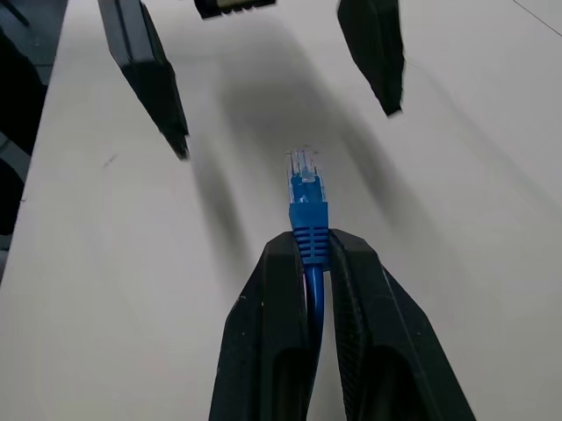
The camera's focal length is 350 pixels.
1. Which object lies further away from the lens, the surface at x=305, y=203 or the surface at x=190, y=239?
the surface at x=190, y=239
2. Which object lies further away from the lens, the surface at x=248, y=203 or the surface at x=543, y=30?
the surface at x=543, y=30
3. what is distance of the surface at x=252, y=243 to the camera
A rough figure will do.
about 17 cm
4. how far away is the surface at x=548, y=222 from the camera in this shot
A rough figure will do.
about 17 cm
